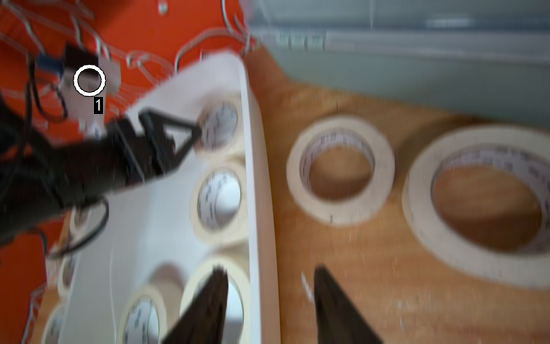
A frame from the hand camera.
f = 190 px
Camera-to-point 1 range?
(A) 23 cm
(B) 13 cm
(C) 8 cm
A
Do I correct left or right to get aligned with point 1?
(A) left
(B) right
A
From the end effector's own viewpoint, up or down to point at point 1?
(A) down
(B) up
B
